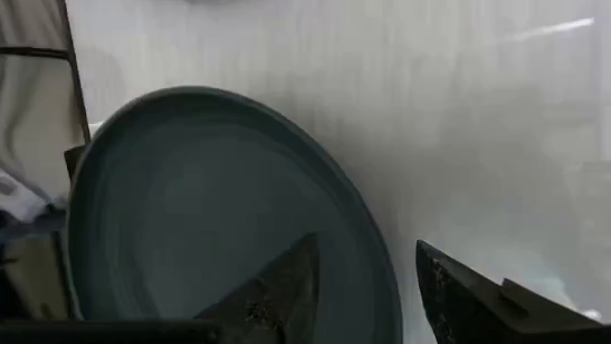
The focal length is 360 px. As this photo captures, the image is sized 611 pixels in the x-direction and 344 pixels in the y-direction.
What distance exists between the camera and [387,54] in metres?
0.160

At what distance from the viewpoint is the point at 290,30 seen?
0.179 metres

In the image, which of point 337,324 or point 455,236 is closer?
point 455,236

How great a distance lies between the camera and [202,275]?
22.1cm

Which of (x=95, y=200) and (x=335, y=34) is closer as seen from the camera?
(x=335, y=34)

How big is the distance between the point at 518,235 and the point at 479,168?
3.3 cm

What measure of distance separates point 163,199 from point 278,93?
96mm

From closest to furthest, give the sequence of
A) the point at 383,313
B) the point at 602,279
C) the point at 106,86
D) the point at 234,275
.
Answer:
the point at 602,279, the point at 383,313, the point at 234,275, the point at 106,86

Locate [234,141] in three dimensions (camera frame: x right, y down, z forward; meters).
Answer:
(-0.038, -0.016, 0.196)

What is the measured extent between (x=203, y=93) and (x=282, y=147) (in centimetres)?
4.7

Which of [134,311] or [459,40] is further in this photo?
[134,311]

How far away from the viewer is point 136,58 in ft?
0.748

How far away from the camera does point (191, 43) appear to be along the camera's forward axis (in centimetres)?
20.7

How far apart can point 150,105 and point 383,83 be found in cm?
12.1

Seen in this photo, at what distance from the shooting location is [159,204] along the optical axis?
221 millimetres

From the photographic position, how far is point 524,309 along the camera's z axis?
0.192ft

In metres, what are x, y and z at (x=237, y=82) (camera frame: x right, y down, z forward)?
(-0.036, -0.048, 0.198)

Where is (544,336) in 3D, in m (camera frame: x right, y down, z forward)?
(0.033, 0.023, 0.048)

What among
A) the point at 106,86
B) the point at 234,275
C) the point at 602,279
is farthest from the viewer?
the point at 106,86

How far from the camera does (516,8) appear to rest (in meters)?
0.135

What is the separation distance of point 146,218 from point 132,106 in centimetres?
6.9

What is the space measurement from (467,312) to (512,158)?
3.77 inches

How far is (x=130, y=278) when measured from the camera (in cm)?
23.2
